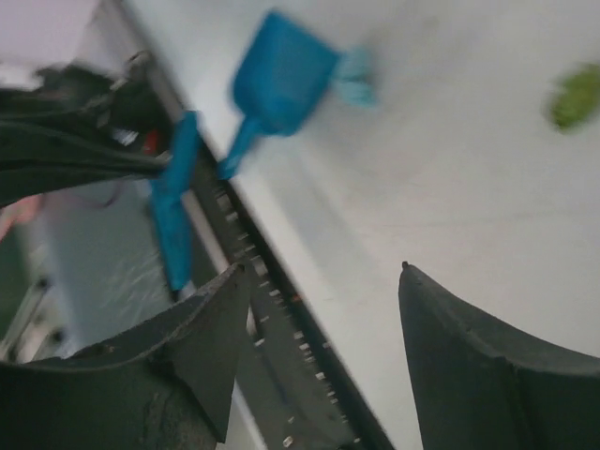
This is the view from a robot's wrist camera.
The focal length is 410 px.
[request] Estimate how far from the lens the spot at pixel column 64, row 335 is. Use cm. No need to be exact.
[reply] I'd estimate 80 cm.
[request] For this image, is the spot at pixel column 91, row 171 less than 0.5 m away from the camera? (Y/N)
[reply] Y.
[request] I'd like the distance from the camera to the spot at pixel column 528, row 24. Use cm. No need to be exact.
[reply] Estimated at 29 cm.
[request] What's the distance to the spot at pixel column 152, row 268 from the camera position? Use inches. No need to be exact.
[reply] The camera is 24 in from the spot at pixel column 152, row 268.
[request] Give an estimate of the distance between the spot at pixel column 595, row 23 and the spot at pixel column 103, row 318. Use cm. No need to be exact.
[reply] 75 cm
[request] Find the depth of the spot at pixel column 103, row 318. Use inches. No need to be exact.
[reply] 28 in, roughly.
